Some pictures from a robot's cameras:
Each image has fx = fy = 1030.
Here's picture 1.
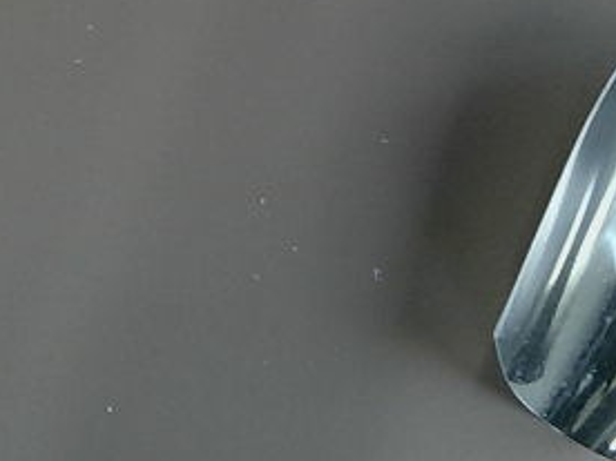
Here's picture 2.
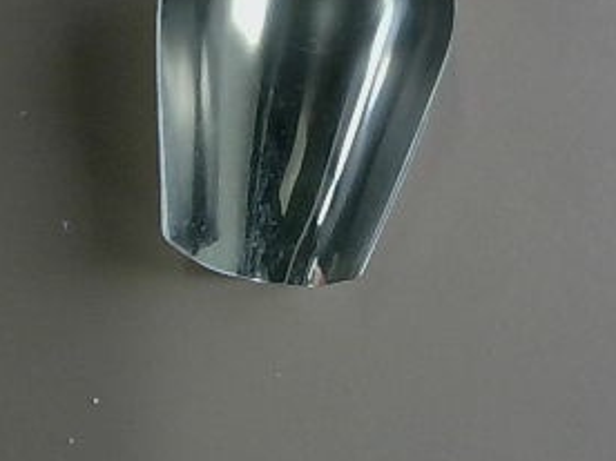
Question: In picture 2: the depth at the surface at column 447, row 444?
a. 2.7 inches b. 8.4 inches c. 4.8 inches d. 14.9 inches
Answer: d. 14.9 inches

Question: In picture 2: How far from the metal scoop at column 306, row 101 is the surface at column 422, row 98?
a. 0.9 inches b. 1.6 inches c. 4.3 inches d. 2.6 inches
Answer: b. 1.6 inches

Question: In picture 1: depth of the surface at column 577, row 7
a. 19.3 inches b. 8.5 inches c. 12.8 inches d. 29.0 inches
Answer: c. 12.8 inches

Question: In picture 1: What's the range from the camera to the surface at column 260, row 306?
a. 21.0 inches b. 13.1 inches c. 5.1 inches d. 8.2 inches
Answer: b. 13.1 inches

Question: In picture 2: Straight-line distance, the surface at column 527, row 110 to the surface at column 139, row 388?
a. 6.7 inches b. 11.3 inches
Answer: a. 6.7 inches

